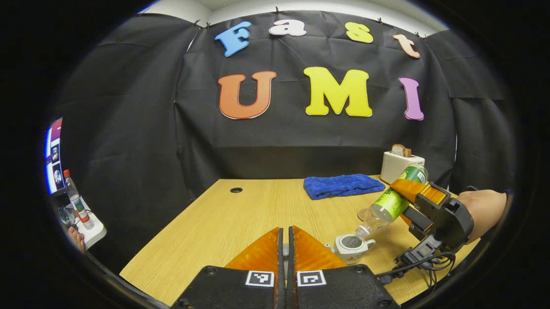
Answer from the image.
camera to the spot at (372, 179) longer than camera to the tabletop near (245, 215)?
yes
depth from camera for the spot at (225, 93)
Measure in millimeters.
~710 mm
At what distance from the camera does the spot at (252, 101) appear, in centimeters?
~70.7 cm
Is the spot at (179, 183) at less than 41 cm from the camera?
no
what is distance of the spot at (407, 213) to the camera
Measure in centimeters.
~17.5 cm
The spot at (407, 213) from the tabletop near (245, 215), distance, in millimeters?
~398 mm
